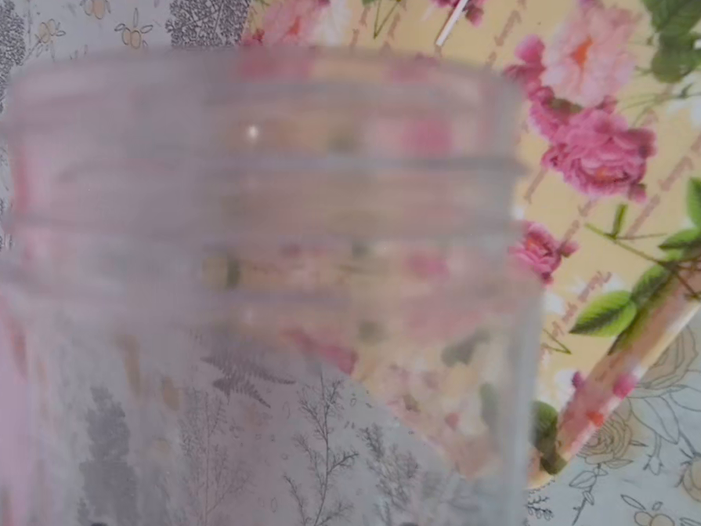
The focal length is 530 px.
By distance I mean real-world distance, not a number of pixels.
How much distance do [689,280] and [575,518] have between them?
11.6cm

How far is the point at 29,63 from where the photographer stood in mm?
342

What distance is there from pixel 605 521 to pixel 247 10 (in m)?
0.280

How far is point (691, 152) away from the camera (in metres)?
0.206

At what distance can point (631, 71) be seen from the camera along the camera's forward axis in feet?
0.671

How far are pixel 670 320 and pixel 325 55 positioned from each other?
170mm

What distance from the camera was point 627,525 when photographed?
0.838 ft

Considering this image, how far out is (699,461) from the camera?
0.237 m

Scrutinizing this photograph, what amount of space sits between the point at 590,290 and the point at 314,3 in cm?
16.8

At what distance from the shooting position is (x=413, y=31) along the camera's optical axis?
0.229 metres

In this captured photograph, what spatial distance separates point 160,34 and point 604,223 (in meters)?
0.242

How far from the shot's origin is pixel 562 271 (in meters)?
0.233

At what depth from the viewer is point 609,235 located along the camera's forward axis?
0.223 m

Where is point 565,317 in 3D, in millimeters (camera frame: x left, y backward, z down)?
(-86, -238, 21)

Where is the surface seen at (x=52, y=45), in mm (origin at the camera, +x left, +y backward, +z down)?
(206, -327, -140)

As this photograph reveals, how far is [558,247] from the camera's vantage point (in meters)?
0.231

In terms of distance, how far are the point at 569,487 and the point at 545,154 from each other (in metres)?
0.142

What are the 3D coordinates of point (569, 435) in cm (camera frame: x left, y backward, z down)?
(-8.8, -24.1, 6.7)
